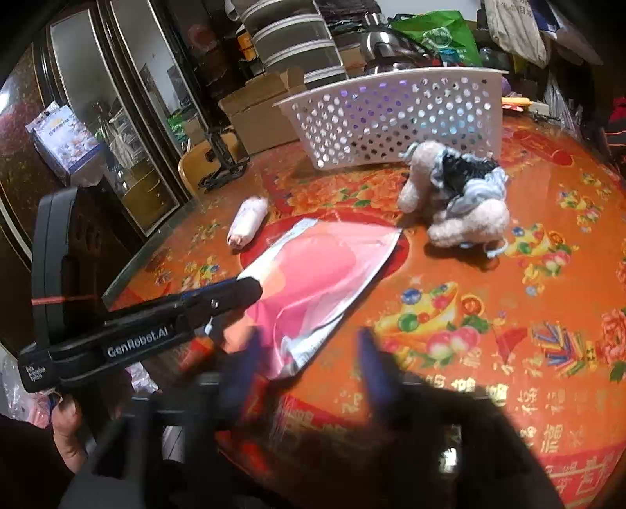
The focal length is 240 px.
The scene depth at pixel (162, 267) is 13in.
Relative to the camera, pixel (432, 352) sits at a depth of 5in.
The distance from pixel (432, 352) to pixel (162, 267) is 15in.
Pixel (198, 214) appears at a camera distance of 17in.
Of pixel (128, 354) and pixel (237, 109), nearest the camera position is pixel (128, 354).
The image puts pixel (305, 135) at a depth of 12in.
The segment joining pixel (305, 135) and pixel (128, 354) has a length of 12in.
